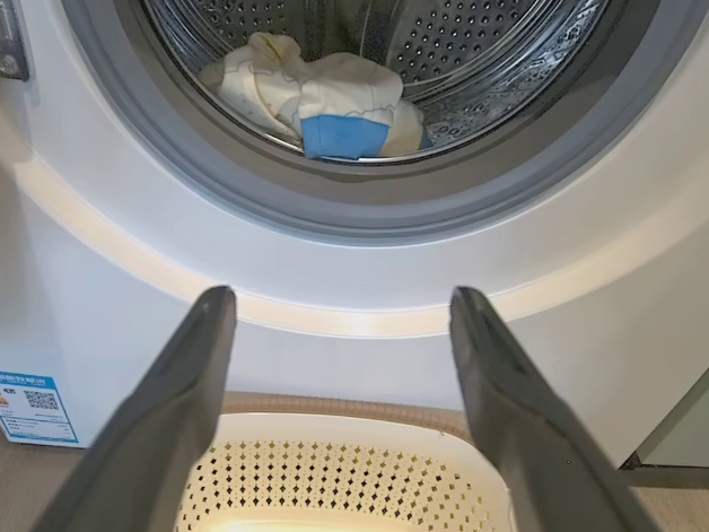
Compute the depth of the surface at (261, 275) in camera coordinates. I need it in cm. 40.4 cm from the camera.
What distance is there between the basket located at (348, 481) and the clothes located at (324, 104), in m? Approximately 0.344 m.
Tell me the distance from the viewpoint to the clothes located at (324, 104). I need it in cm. 40.9 cm from the camera.
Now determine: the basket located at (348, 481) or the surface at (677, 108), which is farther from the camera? The basket located at (348, 481) is more distant.
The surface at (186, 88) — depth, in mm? Somewhere near 374 mm.
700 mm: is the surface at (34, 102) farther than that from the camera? nope
